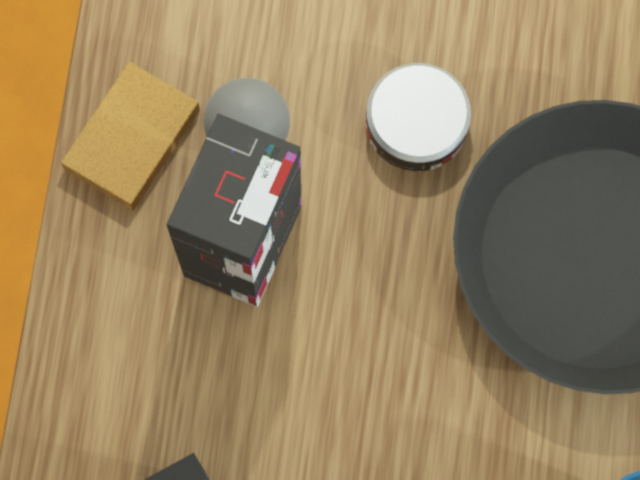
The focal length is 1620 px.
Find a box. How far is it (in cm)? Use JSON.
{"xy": [130, 136], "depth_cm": 132.5}
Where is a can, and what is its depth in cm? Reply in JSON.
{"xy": [417, 117], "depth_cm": 131.6}
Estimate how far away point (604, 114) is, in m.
1.318
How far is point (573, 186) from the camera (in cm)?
133.5
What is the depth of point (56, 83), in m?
2.314
